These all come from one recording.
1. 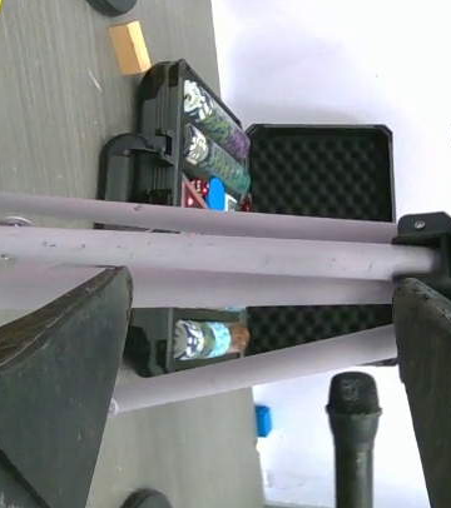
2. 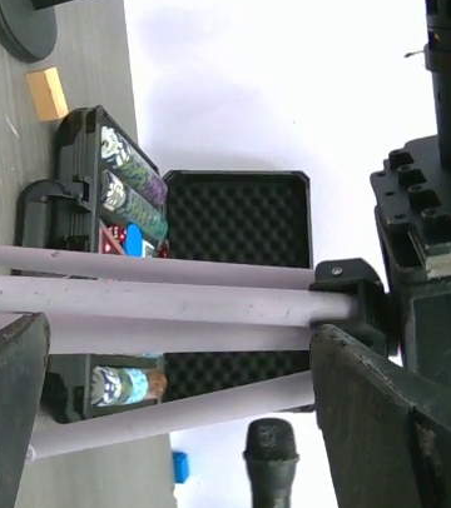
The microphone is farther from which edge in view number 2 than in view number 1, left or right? Right
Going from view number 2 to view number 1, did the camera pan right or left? Left
